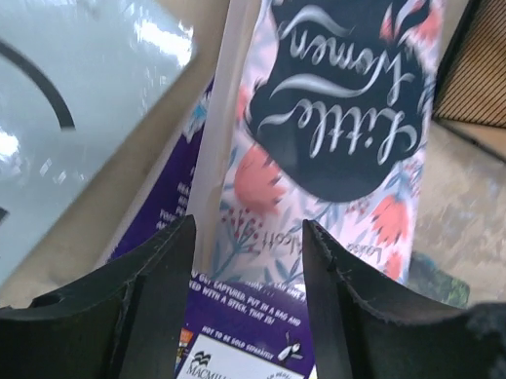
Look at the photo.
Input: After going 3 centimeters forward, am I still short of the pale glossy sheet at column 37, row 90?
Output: yes
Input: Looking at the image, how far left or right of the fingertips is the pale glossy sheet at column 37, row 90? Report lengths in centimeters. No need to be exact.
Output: left: 9
